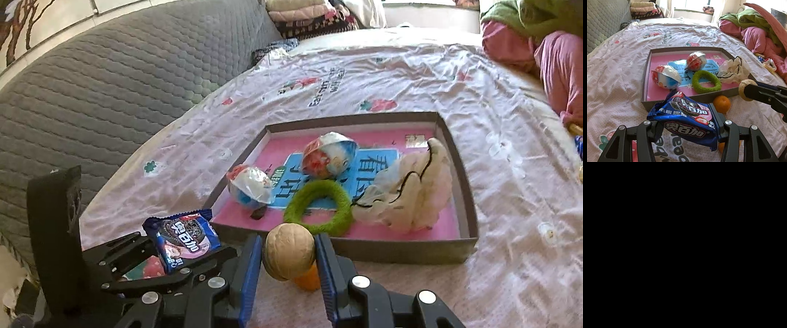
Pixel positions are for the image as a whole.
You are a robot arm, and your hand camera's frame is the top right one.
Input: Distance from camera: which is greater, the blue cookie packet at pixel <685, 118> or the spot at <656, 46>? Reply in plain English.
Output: Probably the spot at <656, 46>.
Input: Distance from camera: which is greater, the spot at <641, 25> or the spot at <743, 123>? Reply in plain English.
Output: Probably the spot at <641, 25>.
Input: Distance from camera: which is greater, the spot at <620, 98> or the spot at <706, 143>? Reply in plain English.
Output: Probably the spot at <620, 98>.
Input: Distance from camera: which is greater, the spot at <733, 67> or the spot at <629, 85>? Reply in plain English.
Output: Probably the spot at <733, 67>.
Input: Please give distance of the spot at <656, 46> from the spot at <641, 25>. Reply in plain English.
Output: approx 24.6 inches
